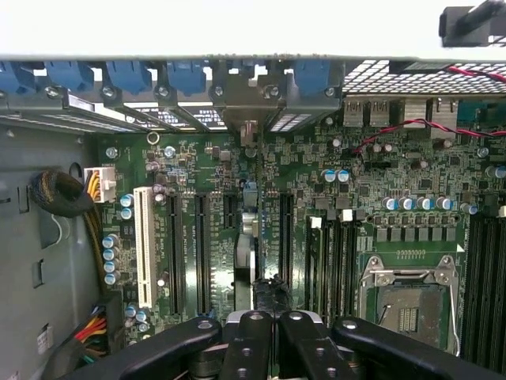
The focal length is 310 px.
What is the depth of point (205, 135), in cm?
22.2
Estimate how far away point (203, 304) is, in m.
0.233
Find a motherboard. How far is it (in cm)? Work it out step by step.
Position in the image: (349, 229)
Edges: (102, 219), (471, 231)
Apparent size = sqrt((471 - 102)^2 + (231 - 219)^2) = 369 px
Real size: about 27.6 cm
Distance from the camera = focal length * real size / apparent size = 310 * 27.6 / 369 = 23.2 cm
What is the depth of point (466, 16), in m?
0.072
